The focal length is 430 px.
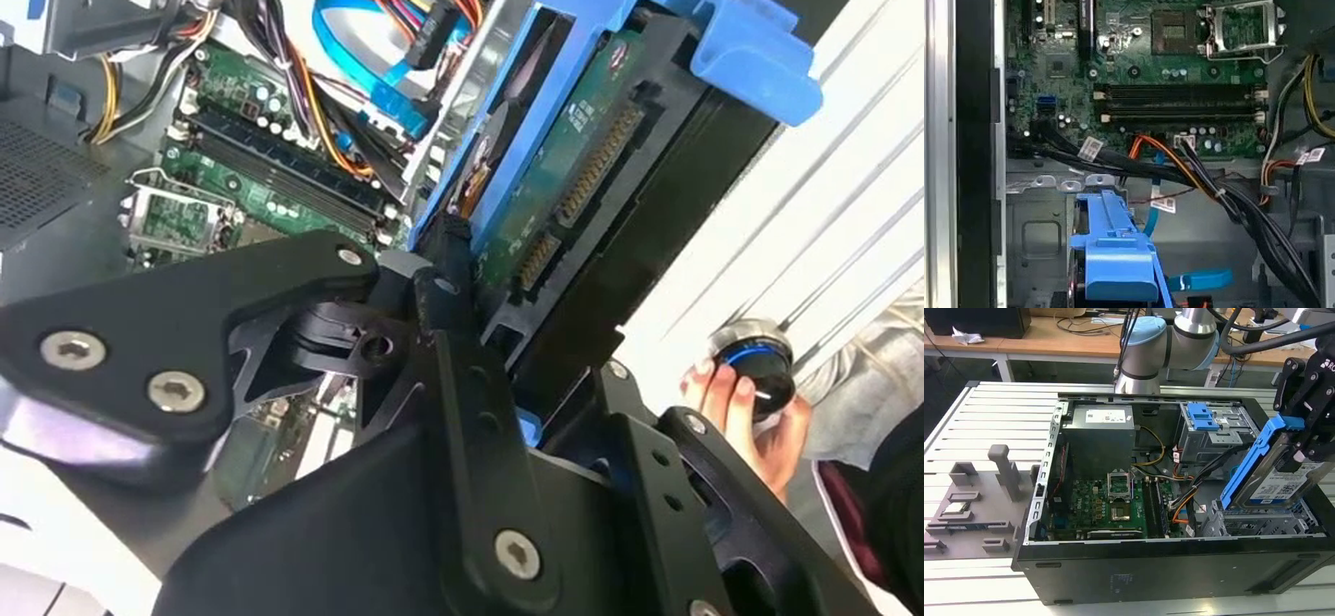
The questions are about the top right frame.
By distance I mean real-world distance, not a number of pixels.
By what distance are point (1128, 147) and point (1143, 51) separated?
92mm

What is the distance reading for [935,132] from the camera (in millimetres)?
402

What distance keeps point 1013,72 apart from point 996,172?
17.5cm

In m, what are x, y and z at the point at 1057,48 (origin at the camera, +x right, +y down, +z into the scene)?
(-0.068, -0.099, 0.399)

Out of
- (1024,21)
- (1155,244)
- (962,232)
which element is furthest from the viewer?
(1155,244)

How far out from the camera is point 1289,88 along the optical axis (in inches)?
16.53

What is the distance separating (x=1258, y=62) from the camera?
424mm

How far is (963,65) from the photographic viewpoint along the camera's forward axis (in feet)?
0.771

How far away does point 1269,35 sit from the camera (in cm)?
40.3

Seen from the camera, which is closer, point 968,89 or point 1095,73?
point 968,89

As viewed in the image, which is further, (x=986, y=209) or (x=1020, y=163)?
(x=1020, y=163)

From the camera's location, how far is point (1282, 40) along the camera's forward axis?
1.313 ft

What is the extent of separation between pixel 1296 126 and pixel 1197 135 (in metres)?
0.103

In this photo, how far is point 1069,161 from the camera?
13.55 inches

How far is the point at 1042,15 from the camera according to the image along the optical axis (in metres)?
0.392

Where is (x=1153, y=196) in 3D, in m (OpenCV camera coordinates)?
(0.019, 0.035, 0.360)

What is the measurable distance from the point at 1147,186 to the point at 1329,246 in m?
0.177

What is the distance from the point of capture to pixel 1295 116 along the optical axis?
1.435 feet

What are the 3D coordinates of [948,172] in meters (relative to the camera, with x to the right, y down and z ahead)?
(-0.175, 0.018, 0.403)

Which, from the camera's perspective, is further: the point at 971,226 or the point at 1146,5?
the point at 1146,5

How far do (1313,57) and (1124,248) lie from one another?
0.361 m

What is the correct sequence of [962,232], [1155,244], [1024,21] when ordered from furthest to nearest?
[1155,244] > [1024,21] > [962,232]

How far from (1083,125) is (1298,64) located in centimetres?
21.7
